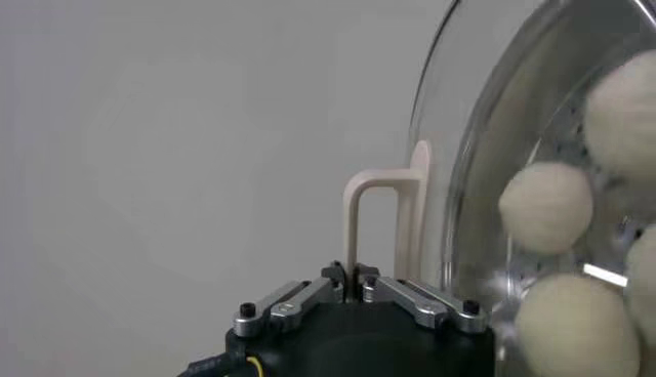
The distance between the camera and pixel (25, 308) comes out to 55.3 cm.
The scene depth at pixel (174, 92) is 49.4 cm.
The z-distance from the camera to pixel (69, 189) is 52.2 cm.
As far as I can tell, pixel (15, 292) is 54.8 cm from the camera.
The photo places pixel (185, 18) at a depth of 47.8 cm.
